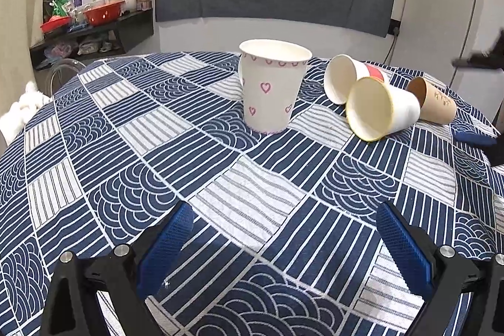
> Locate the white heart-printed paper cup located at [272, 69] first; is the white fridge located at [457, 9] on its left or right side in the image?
Right.
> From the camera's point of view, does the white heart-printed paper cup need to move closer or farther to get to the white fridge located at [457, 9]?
Farther.
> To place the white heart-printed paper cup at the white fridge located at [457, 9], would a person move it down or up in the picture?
Up.
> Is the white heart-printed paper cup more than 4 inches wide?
No.
